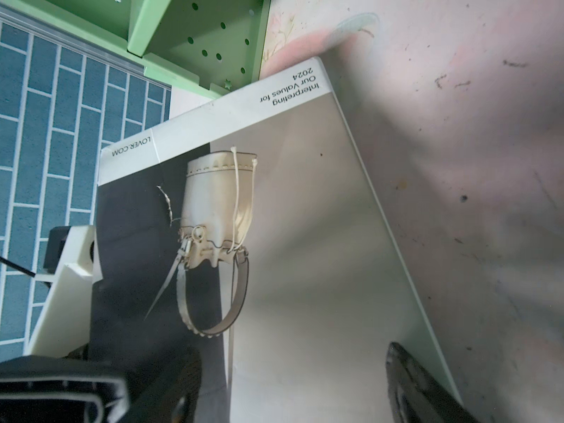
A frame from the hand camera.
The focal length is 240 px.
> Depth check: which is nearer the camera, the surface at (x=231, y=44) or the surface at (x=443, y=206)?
Going with the surface at (x=443, y=206).
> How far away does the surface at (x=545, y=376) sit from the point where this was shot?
9 cm.
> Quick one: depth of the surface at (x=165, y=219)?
Close to 15 cm.
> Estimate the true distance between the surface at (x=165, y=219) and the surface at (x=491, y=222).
I get 17 cm.
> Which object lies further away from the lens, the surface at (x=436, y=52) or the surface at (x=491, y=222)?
The surface at (x=436, y=52), it's more distant.
